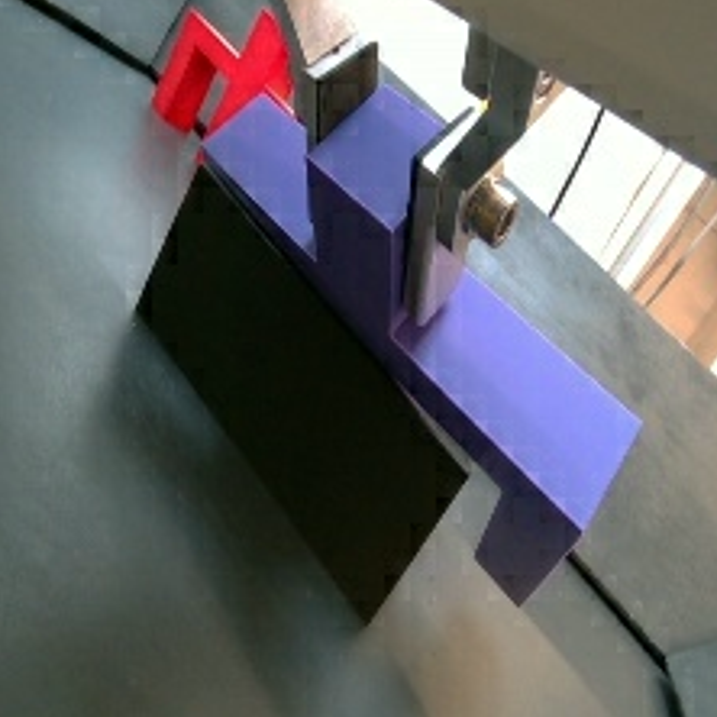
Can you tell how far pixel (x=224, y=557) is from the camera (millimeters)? 136
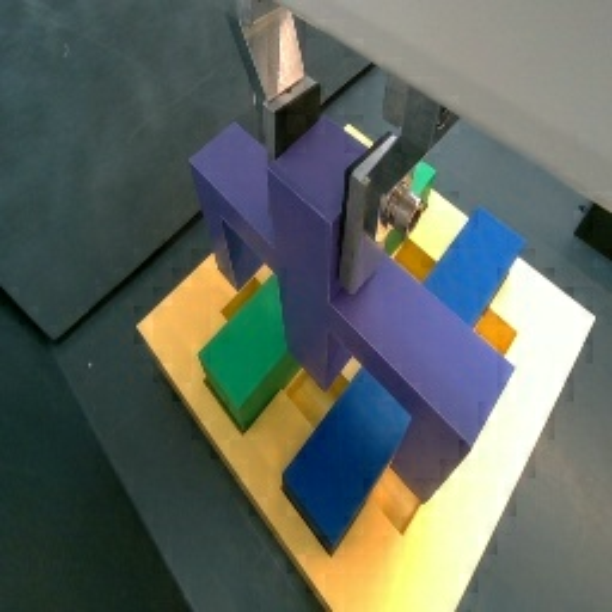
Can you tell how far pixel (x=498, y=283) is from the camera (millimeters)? 240
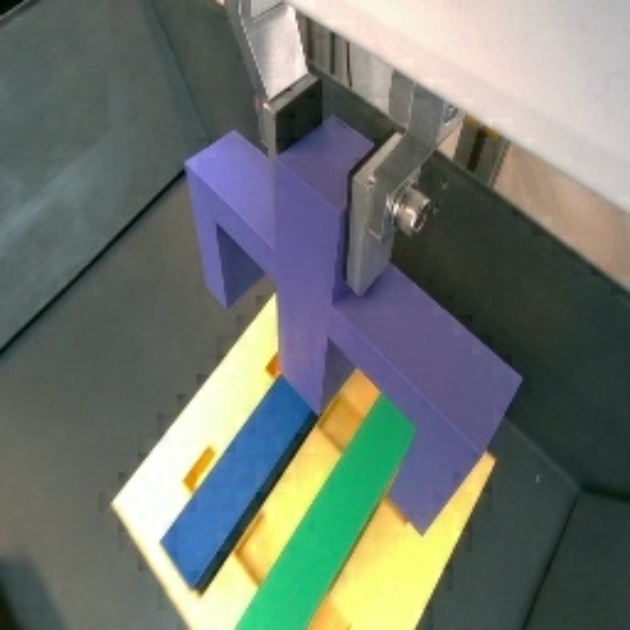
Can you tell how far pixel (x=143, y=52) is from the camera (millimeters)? 497
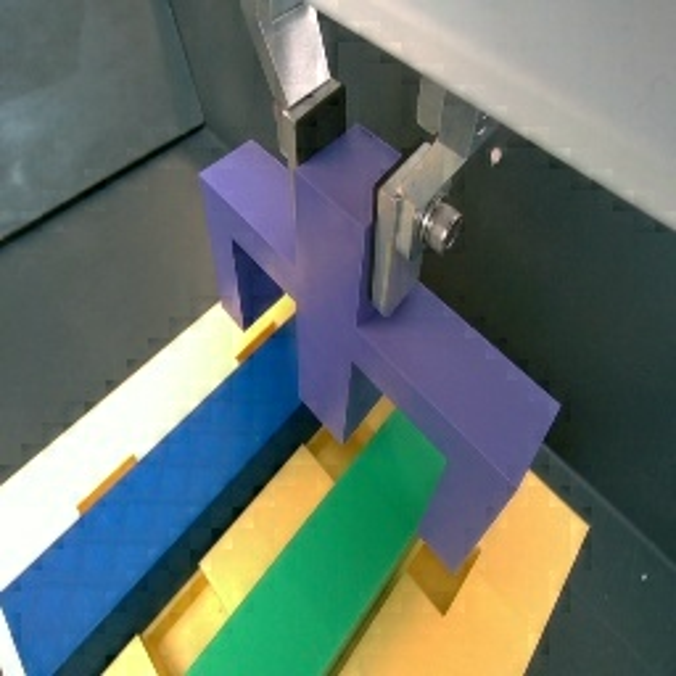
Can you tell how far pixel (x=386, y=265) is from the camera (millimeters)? 126
